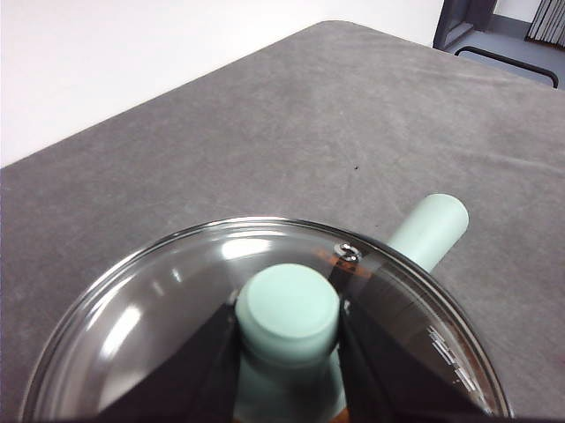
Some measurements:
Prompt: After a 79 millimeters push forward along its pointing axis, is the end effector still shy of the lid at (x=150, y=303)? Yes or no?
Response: no

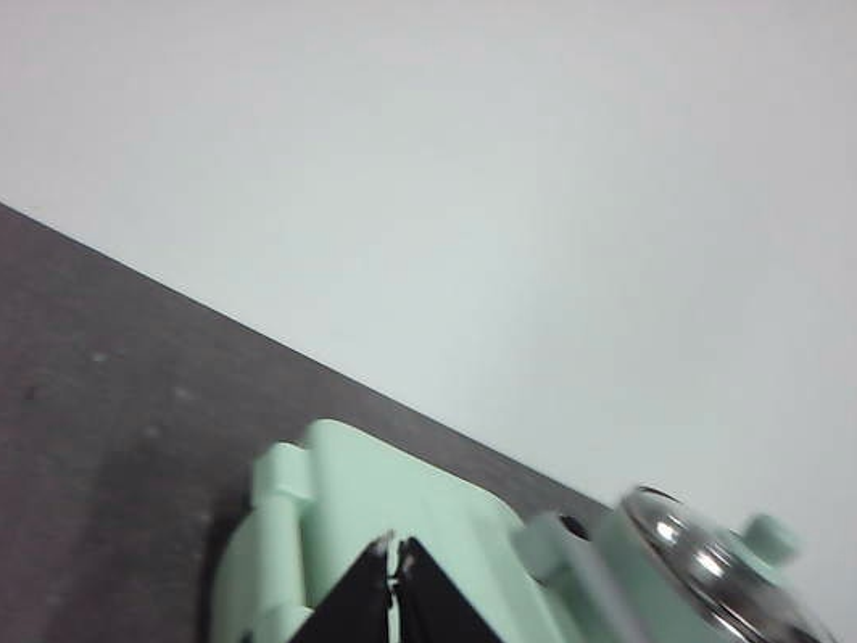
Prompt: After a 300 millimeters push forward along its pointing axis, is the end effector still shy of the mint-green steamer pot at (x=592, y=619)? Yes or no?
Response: no

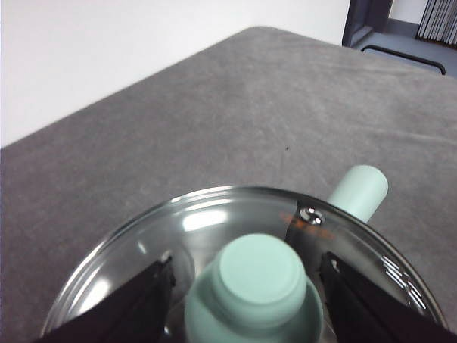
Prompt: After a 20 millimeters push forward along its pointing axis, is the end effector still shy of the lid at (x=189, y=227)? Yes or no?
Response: yes

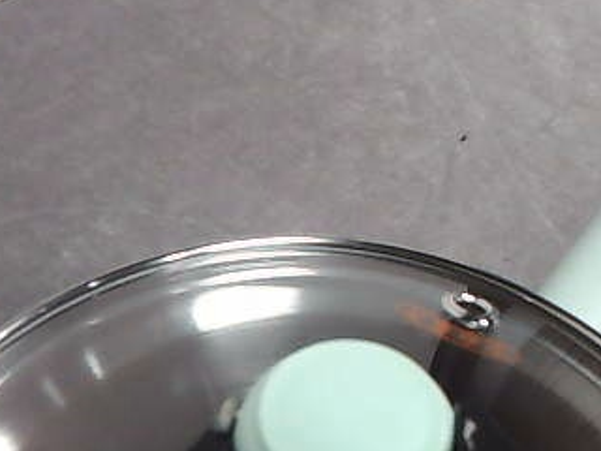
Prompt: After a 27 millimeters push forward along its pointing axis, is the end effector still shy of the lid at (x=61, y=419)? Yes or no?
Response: yes

